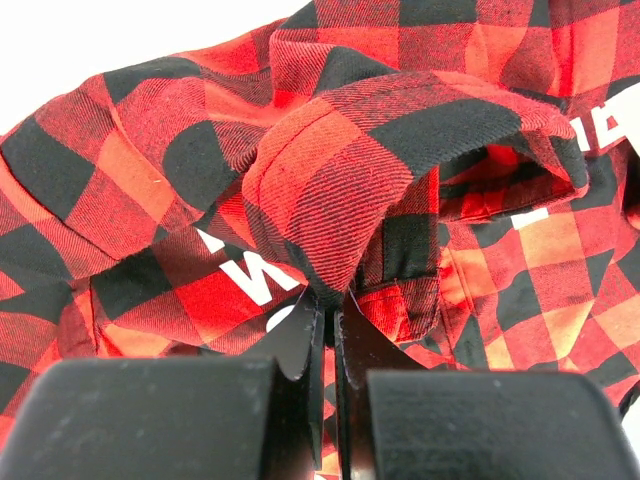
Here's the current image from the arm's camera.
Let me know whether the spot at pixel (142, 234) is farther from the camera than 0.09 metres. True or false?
True
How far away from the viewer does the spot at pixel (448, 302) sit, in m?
0.290 metres
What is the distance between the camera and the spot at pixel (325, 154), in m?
0.101 metres
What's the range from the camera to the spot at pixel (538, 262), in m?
0.296 metres
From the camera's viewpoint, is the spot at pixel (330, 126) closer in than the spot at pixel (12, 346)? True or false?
True
